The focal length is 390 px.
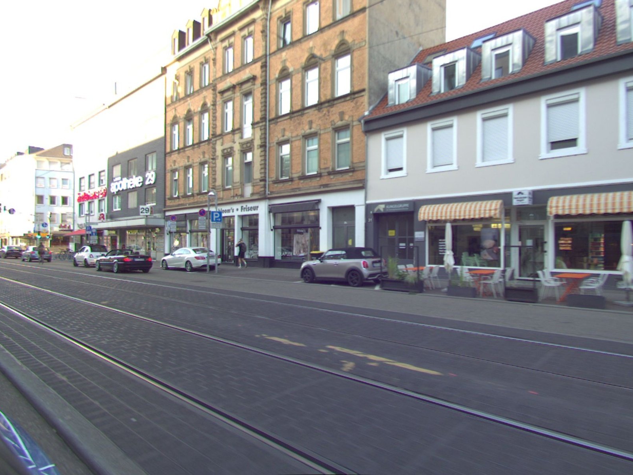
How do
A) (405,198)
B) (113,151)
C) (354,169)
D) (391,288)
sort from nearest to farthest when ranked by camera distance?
(391,288) < (405,198) < (354,169) < (113,151)

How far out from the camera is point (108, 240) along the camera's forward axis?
42.5 meters

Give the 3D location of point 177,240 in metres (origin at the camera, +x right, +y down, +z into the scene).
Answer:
(-12.06, 0.23, 34.63)

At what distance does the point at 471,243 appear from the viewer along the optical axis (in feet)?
68.7

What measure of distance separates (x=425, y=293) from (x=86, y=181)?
47578mm

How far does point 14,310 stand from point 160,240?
87.6 feet

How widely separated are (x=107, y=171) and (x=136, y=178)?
24.0 ft

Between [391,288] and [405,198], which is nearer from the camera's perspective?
[391,288]

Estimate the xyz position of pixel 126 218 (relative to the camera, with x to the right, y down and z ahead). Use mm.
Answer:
(-18788, -1851, 39541)

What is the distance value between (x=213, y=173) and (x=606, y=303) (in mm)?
24570

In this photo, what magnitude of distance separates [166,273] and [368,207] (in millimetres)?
11997

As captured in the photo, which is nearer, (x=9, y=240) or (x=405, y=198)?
(x=405, y=198)

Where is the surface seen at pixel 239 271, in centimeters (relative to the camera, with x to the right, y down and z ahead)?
(-438, 190, 2274)

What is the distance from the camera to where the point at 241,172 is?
26280 millimetres

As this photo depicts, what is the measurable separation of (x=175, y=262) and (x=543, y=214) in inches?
773

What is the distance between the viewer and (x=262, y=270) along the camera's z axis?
23.3m

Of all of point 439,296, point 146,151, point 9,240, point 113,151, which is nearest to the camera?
point 439,296

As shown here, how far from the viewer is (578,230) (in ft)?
53.0

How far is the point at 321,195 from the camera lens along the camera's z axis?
2146 cm

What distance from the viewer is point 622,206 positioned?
1198 cm

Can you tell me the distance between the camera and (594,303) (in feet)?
30.7

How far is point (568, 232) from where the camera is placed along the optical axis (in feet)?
53.0

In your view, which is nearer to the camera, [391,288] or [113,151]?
[391,288]
